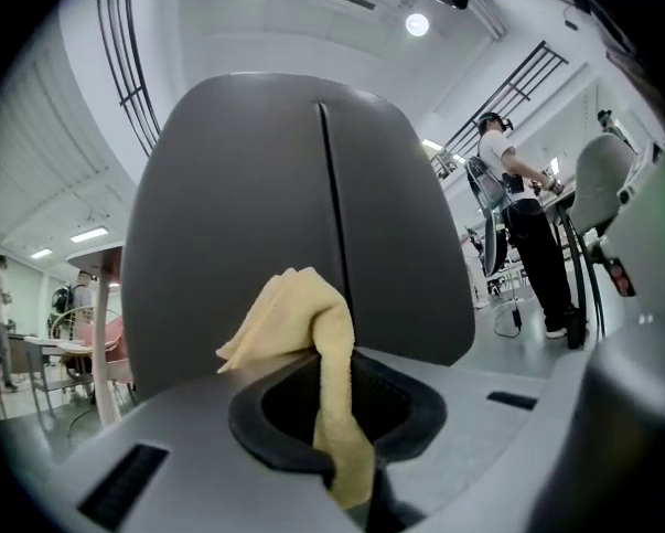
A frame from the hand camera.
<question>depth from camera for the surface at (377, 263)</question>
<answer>160 millimeters</answer>
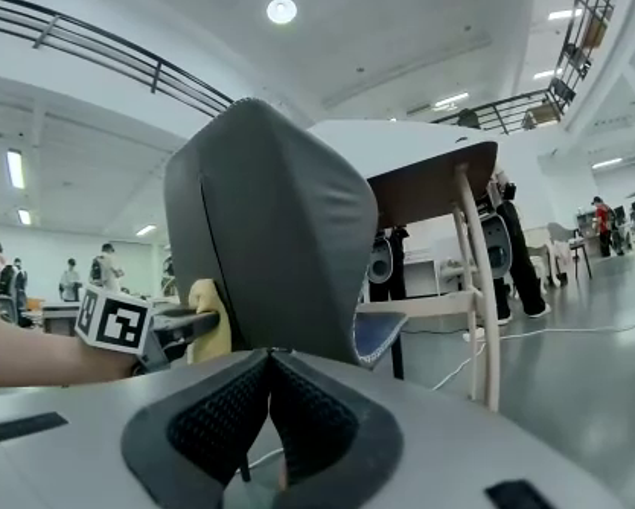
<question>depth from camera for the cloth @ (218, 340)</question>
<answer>339 millimeters</answer>
